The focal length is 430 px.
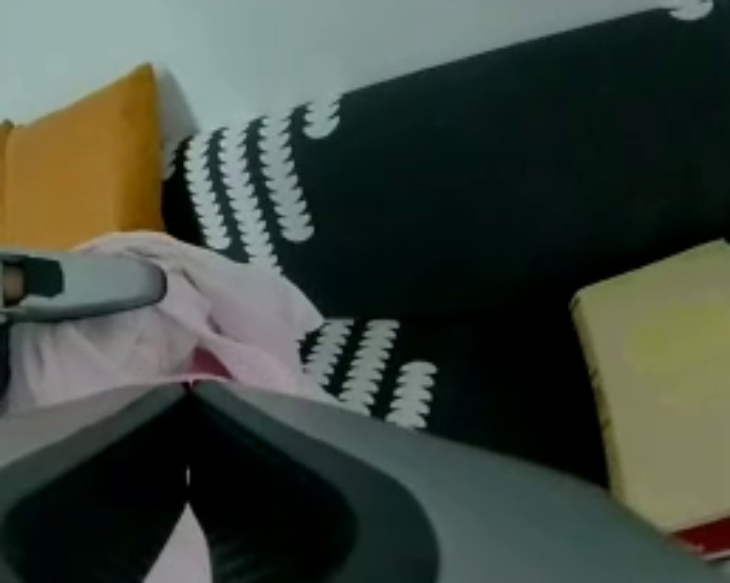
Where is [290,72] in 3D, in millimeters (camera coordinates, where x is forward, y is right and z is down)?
(469, -77, -261)

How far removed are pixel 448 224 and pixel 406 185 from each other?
65 millimetres

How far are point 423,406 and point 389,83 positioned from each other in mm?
367

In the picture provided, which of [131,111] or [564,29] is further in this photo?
[131,111]

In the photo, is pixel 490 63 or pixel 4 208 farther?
pixel 4 208

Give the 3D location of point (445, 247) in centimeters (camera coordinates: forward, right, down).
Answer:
(51.9, 9.3, -4.8)

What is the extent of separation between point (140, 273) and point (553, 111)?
395 millimetres

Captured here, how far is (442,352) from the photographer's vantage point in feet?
1.88

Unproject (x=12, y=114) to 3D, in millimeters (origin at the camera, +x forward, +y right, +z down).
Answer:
(565, -643, -312)

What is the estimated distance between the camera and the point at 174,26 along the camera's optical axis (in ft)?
1.40

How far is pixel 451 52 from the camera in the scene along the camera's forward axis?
1.391ft

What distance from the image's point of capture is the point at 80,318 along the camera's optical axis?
189 millimetres

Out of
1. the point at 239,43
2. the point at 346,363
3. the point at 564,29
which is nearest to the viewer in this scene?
the point at 564,29

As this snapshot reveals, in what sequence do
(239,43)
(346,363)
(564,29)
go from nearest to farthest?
(564,29) < (239,43) < (346,363)

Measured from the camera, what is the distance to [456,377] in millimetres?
543

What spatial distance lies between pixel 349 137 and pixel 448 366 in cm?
29.7

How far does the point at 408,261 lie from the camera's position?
1.792ft

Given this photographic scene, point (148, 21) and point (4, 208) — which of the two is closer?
point (148, 21)

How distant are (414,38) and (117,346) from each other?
41.0cm

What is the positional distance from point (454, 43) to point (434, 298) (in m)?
0.30

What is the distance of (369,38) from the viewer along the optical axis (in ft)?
1.39

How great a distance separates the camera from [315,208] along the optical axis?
1.740 ft

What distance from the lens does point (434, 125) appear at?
443mm
